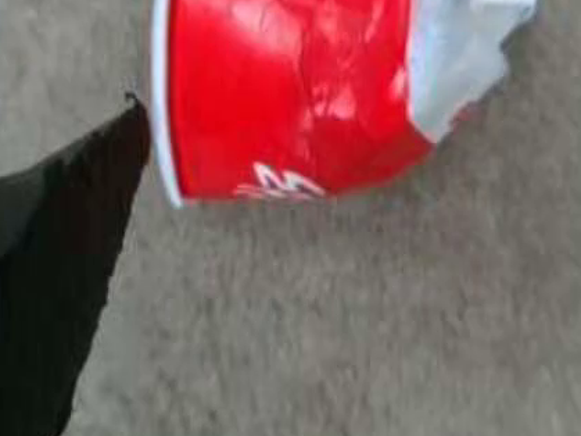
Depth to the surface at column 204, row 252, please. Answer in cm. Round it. 20 cm
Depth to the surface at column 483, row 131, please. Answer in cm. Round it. 17 cm
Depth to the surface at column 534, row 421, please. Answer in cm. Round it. 17 cm
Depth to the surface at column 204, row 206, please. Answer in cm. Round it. 20 cm
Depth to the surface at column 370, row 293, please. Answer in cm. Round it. 18 cm
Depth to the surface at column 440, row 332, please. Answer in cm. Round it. 18 cm
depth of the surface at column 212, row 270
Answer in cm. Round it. 20 cm
